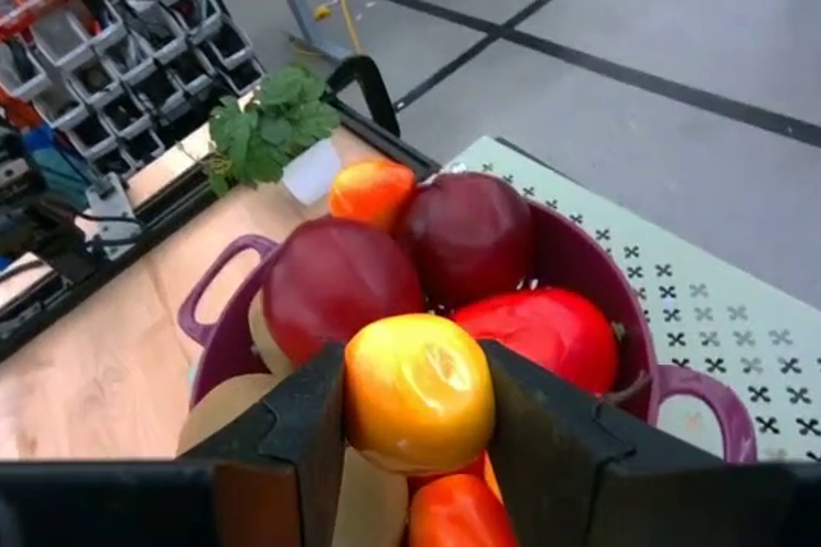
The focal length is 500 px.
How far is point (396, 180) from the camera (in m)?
0.175
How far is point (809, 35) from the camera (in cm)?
156.4
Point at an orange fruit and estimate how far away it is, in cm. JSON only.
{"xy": [417, 374], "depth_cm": 8.6}
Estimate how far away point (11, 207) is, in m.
0.385
